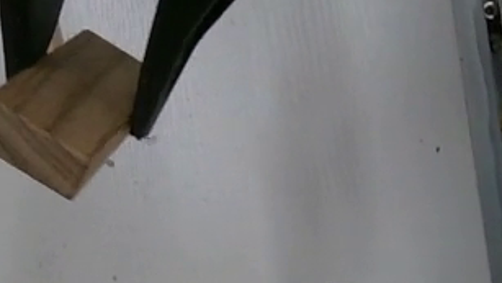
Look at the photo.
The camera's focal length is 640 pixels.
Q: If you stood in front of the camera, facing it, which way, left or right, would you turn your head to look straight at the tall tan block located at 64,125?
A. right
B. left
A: A
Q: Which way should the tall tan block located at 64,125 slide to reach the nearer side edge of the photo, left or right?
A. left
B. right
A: A
